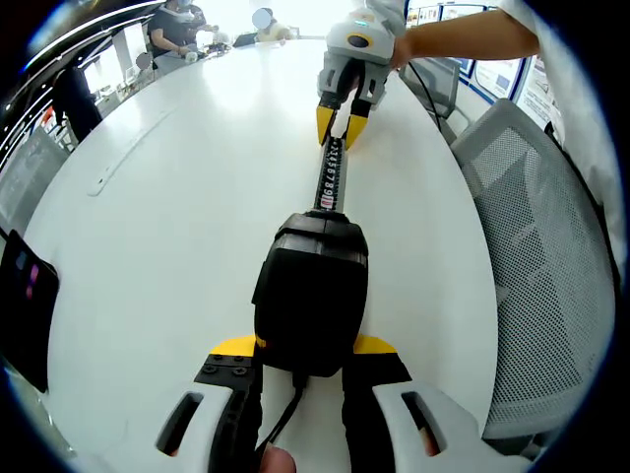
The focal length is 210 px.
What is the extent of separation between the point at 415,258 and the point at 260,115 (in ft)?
1.024

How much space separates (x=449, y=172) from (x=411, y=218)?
0.429 ft

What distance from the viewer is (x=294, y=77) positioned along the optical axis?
41.9 centimetres

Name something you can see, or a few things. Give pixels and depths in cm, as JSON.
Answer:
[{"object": "table", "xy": [219, 87], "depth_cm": 40.0}, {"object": "case", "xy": [310, 296], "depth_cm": 7.1}]

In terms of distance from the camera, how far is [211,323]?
0.460 feet

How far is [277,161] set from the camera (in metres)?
0.233

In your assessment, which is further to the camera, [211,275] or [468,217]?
[468,217]

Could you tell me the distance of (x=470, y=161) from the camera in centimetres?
26.2

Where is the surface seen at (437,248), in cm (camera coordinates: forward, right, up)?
(18.0, 12.7, -0.9)

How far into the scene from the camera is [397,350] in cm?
13.4

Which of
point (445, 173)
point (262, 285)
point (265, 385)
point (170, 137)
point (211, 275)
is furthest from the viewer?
point (170, 137)

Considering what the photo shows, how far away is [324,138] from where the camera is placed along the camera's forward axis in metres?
0.233

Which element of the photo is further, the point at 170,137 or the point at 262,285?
the point at 170,137

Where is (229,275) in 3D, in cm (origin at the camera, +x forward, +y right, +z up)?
(16.2, -6.7, -3.0)

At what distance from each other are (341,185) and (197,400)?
203 mm

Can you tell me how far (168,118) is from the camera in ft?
1.055

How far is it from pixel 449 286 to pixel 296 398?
0.162 m

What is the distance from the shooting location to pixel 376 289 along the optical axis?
16.0 cm
